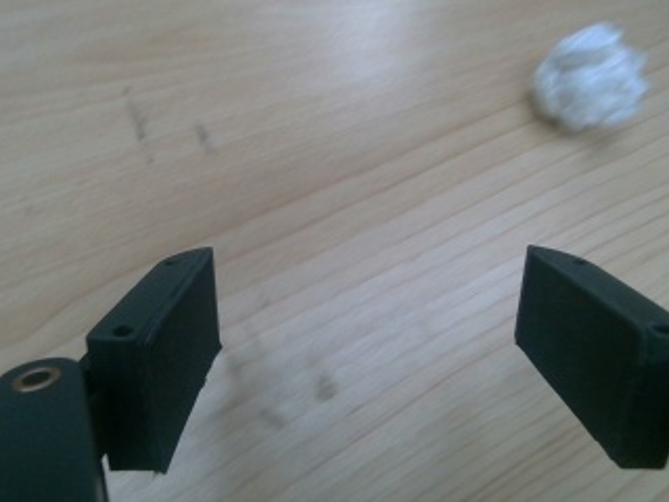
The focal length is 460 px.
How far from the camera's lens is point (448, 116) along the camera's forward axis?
0.181 metres

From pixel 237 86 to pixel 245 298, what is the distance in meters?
0.093

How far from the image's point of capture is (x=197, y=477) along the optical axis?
0.117 meters

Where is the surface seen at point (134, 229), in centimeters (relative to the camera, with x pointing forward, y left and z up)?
(14.9, 6.7, 0.7)

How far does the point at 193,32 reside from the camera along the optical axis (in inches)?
7.83

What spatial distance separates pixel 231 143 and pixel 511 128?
0.109 metres

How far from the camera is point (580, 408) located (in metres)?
0.082

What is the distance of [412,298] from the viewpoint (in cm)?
14.4

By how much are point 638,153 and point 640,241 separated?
0.135ft

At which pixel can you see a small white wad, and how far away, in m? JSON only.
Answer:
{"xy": [592, 86], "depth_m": 0.164}

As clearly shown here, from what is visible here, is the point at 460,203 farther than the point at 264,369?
Yes

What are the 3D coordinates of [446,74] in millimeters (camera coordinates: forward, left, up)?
(193, -47, 75)

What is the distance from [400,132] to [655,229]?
95 mm

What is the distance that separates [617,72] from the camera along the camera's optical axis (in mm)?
164

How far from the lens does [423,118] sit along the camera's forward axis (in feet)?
0.590

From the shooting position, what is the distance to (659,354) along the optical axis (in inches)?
2.65

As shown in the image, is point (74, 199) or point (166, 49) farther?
point (166, 49)
